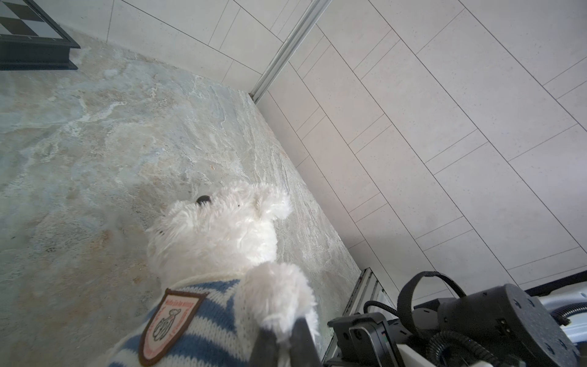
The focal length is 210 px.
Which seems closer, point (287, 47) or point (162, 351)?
point (162, 351)

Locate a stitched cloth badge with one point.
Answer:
(168, 320)

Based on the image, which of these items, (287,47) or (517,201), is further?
(287,47)

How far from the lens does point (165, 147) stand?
378mm

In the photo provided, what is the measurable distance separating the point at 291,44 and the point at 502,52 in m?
0.558

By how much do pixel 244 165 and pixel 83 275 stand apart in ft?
1.156

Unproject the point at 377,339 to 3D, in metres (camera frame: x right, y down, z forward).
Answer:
(0.076, 0.108, 0.165)

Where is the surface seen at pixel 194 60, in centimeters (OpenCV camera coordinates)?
(-25.1, -35.6, 57.7)

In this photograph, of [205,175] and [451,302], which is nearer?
[451,302]

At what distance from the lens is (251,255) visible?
0.517ft

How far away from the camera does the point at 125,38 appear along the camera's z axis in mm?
455

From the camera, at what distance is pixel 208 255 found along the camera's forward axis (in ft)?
0.491

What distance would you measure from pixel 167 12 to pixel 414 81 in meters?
0.633

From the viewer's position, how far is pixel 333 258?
1.875 ft

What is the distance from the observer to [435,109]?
545 mm

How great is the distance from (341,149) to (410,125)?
0.204m

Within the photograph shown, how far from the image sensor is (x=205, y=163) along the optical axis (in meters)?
0.426

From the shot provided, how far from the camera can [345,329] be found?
0.635 feet
